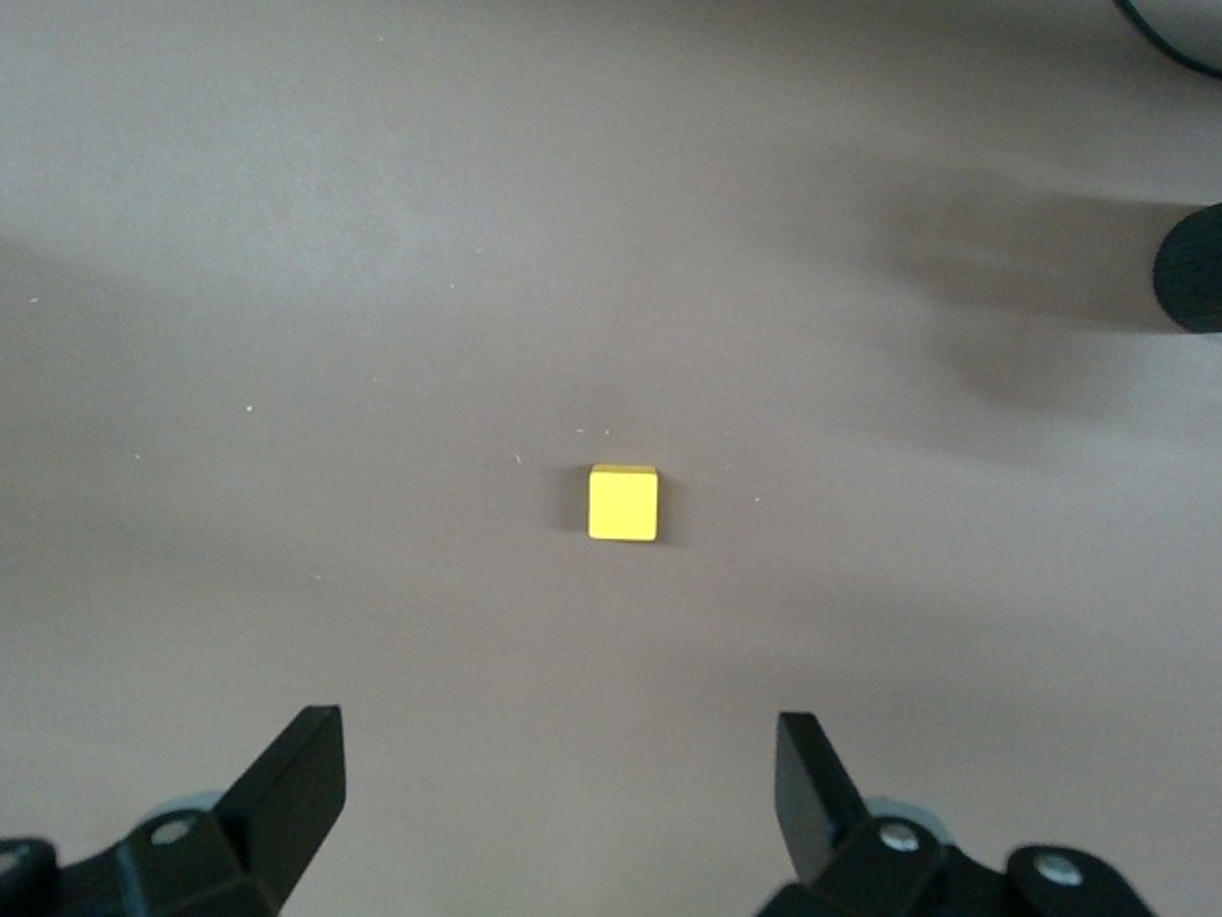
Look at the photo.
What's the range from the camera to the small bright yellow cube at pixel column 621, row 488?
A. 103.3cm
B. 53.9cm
B.
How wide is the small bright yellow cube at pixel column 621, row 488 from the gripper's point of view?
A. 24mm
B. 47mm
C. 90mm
B.
